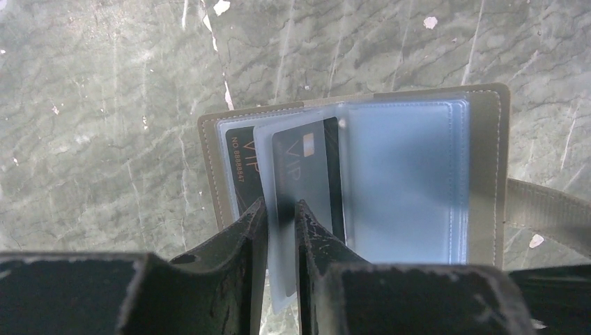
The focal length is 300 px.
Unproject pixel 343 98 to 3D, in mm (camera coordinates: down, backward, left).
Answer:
(-40, -169, -27)

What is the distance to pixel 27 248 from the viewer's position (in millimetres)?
179

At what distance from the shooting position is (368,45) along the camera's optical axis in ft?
0.54

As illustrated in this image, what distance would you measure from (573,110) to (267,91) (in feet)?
0.60

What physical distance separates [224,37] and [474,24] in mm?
137

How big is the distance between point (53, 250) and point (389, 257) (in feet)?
0.65

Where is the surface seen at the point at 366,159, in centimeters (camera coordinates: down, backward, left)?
(-0.5, -15.3, -3.7)

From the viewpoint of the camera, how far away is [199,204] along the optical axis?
17.9 cm

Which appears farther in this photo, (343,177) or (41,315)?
(343,177)

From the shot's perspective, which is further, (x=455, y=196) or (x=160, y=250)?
(x=160, y=250)

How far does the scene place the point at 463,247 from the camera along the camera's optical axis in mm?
132

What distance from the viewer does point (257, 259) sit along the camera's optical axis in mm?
104

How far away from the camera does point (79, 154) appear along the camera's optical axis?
0.552ft

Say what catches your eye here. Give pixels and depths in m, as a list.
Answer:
- black VIP credit card [310, 164]: 0.153 m
- grey card holder [499, 174]: 0.123 m

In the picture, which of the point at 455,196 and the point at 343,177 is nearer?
the point at 455,196

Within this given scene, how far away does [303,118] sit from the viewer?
14.9 centimetres

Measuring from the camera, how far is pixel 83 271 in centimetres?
3.3

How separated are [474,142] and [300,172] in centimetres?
7.7
